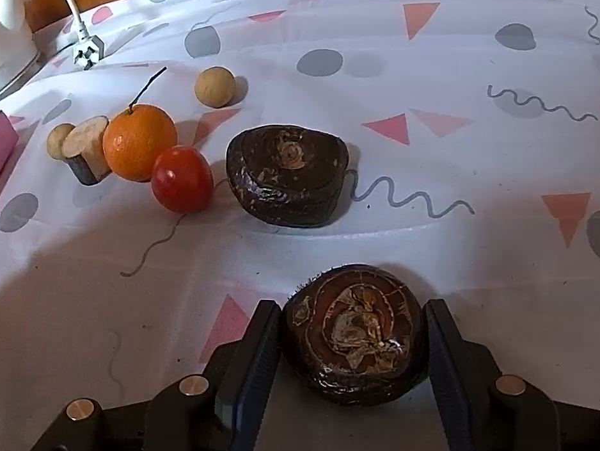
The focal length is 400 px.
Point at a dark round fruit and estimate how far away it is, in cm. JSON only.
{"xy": [353, 328], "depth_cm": 10.3}
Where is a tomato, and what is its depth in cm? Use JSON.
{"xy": [183, 178], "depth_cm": 15.3}
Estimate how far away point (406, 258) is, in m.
0.139
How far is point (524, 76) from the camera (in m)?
0.220
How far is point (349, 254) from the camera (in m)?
0.142
